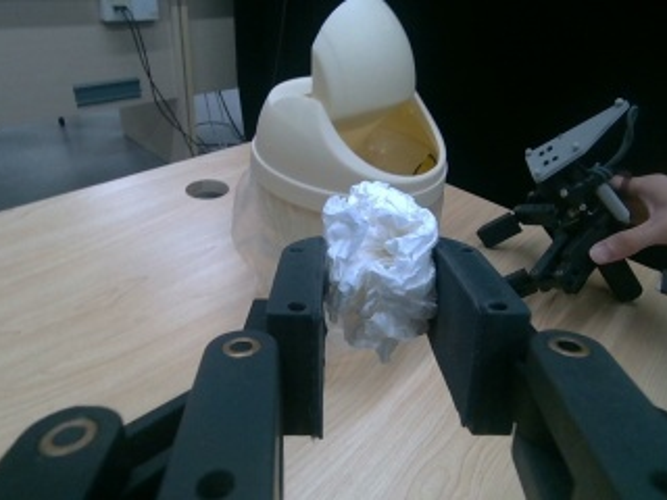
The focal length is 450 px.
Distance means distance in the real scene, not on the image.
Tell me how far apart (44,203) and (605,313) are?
579 millimetres

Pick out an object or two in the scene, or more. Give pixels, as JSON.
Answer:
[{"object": "crumpled white paper ball", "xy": [380, 267]}]

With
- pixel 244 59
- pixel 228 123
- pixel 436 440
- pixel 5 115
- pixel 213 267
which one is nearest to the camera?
pixel 436 440

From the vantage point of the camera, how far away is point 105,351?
321 millimetres

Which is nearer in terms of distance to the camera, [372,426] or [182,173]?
[372,426]

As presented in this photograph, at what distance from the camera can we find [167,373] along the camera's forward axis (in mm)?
311

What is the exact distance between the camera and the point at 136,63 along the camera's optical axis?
1542 mm

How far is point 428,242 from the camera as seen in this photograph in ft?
0.341

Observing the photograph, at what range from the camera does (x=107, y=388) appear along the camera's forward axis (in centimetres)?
29.5

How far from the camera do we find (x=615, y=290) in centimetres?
43.1

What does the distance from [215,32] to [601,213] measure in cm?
169.5

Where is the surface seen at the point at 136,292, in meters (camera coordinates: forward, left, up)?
(0.375, 0.165, -0.036)

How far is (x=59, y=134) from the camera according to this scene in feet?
7.087

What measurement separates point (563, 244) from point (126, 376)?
35.4 centimetres

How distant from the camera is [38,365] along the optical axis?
12.02 inches

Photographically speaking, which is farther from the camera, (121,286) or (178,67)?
(178,67)

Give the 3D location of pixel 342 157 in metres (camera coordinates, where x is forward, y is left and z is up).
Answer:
(0.257, -0.005, 0.053)

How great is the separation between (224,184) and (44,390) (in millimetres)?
319
